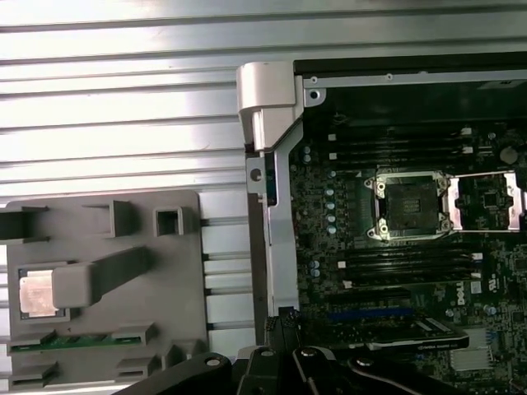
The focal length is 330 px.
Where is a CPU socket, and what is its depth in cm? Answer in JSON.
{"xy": [410, 213], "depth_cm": 35.9}
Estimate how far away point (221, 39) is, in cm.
38.1
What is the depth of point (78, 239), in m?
0.37
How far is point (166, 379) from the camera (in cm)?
9.2
